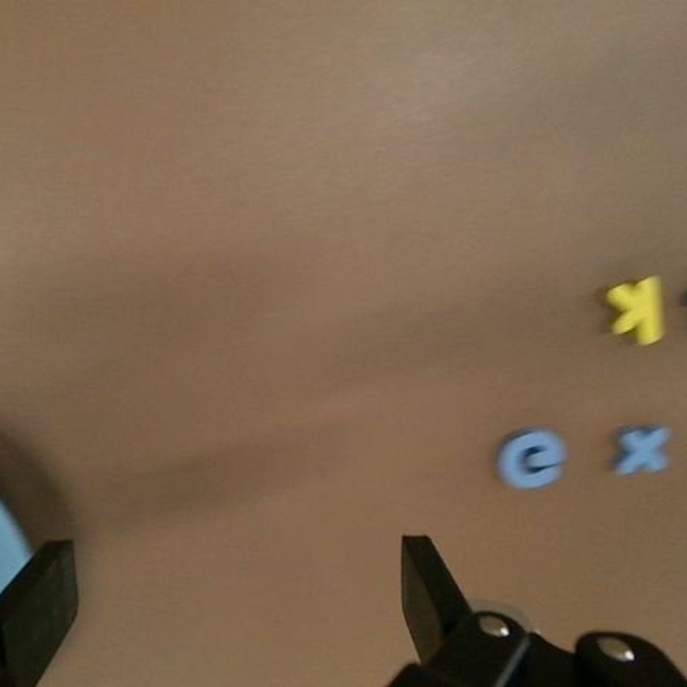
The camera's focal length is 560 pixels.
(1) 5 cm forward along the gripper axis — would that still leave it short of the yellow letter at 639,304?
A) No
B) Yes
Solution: B
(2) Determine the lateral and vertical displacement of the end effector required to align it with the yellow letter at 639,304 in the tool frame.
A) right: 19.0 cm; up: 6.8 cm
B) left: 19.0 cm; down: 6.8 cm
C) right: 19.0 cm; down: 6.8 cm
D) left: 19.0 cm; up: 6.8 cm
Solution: A
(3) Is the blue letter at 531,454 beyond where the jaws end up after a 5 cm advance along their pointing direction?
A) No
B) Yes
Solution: B
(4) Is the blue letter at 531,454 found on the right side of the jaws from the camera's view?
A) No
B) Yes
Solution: B
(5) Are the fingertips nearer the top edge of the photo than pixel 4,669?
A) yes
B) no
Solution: A
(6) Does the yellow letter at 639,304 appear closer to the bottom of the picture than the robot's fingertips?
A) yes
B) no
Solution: B
